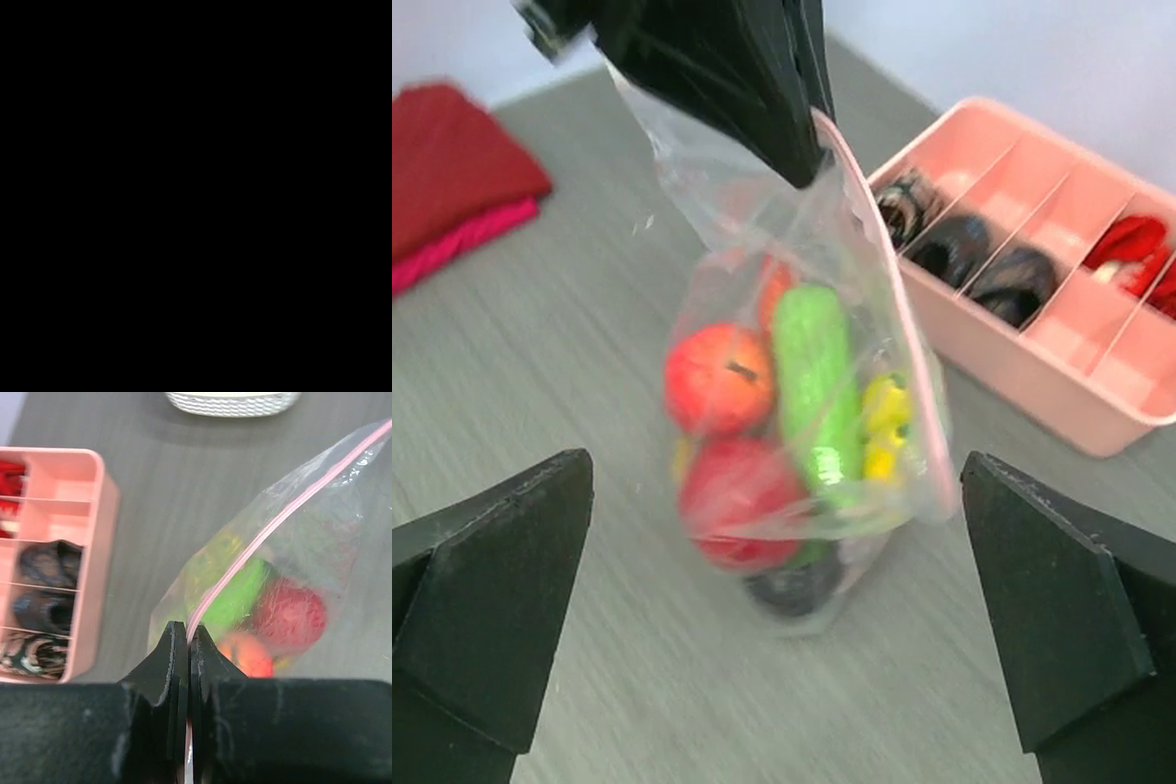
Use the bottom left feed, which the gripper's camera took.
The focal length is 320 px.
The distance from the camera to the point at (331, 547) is 17 inches.
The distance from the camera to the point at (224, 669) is 4 inches.
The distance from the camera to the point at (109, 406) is 20 inches.
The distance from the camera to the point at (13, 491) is 17 inches.
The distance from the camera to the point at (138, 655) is 18 inches.
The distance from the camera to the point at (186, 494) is 18 inches.
